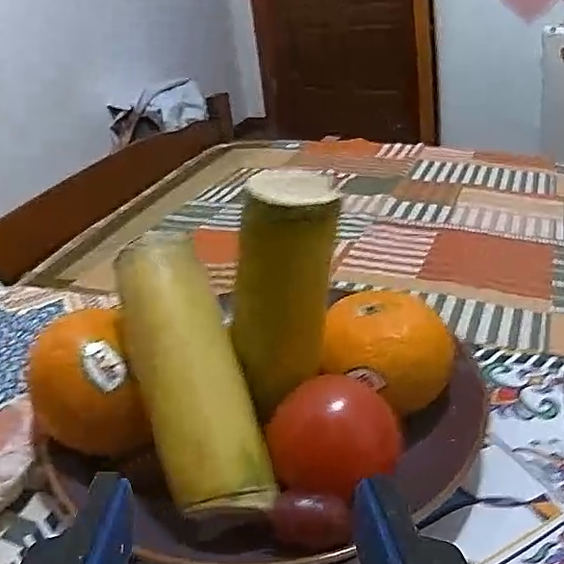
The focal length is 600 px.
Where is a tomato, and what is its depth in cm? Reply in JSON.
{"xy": [333, 436], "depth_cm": 19.4}
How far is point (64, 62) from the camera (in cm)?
169.9
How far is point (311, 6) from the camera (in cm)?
242.3
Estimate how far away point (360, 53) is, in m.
2.445
